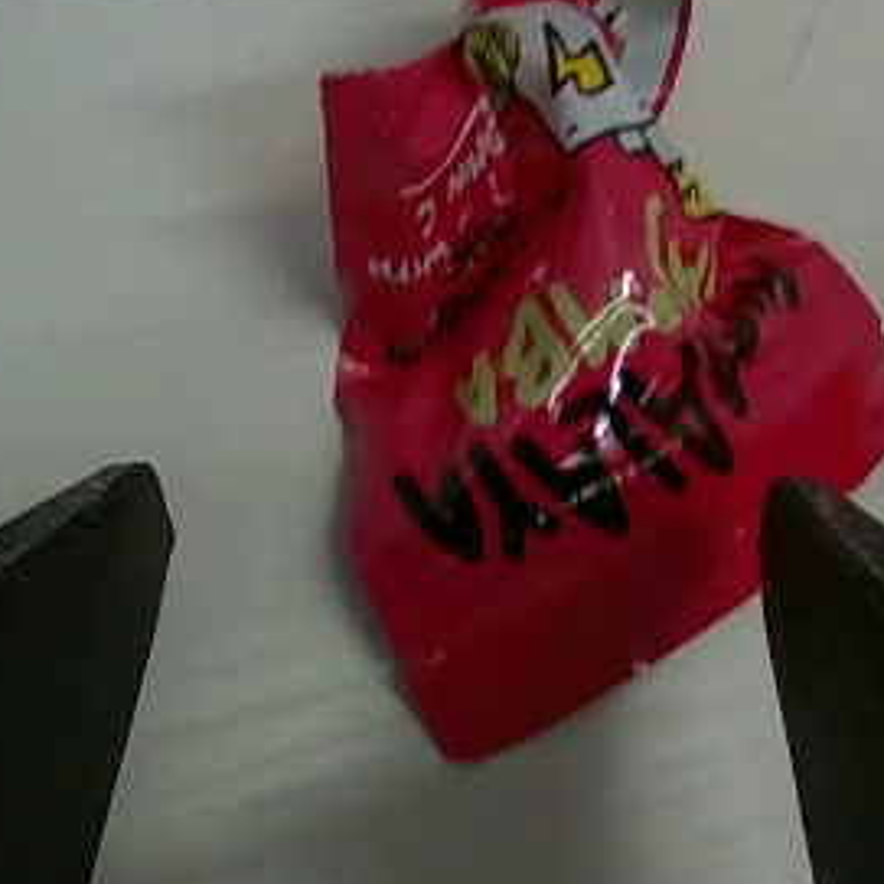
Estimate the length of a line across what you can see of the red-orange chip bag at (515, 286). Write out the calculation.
Physical span ≈ 7.9 cm
Opposite edges: (390, 68), (710, 622)
Span in pixels = sqrt((710 - 390)^2 + (622 - 68)^2) = 640 px
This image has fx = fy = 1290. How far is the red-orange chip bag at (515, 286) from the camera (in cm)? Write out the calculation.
Distance = focal length * physical span / span in pixels = 1290 * 7.9 / 640 = 15.9 cm
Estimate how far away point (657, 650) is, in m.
0.158
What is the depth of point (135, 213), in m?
0.164
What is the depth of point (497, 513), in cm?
14.9
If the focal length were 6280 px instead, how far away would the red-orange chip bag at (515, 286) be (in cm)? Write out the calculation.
Distance = focal length * physical span / span in pixels = 6280 * 7.9 / 640 = 77.5 cm
